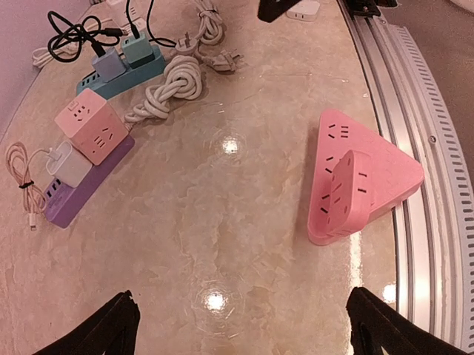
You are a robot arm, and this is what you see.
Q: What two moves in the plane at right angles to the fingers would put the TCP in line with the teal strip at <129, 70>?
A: 167 mm left, then 78 mm up
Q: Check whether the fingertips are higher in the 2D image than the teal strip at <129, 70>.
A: no
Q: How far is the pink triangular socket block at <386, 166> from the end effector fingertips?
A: 208 mm
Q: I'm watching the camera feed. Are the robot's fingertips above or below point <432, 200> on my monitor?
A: below
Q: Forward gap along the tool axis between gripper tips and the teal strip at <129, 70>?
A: 336 mm
